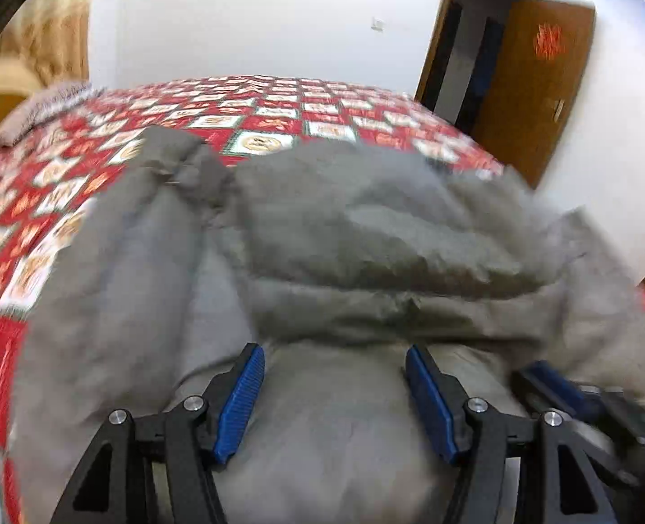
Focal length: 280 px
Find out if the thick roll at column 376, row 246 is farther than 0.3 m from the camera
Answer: No
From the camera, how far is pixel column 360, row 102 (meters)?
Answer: 0.682 m
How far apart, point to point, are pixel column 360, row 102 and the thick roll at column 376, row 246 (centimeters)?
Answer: 71.6 cm
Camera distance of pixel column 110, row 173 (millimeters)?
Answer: 270 mm
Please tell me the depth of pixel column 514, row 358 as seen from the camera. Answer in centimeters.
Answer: 12.5 cm
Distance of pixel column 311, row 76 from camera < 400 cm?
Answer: Yes
